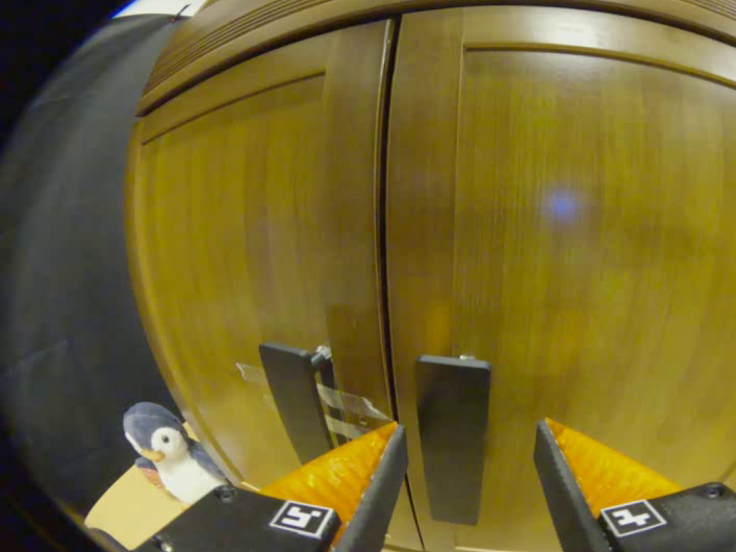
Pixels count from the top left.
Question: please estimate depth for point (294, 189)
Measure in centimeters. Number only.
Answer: 16.3

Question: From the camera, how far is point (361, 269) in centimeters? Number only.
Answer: 15.9

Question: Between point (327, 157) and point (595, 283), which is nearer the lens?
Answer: point (595, 283)

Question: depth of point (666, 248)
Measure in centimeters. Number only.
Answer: 9.5

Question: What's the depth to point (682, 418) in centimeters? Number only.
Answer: 10.3

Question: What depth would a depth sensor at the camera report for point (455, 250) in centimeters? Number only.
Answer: 13.7

